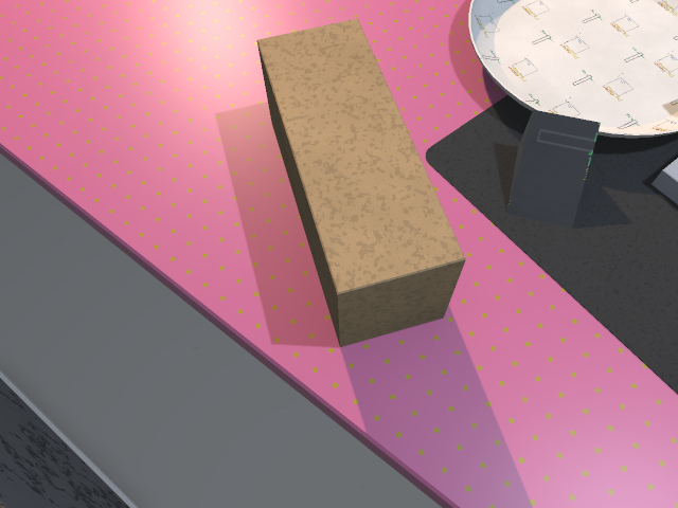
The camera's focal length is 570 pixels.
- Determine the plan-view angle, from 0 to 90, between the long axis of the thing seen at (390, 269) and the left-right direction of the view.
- 74 degrees
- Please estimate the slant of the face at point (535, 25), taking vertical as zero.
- 90 degrees
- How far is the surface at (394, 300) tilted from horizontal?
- 90 degrees
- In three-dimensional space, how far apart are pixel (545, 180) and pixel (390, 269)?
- 0.164 metres
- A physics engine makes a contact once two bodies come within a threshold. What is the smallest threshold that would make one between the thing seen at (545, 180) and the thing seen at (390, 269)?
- 0.070 metres
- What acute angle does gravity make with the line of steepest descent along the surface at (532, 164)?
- 56 degrees
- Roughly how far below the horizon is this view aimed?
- 62 degrees
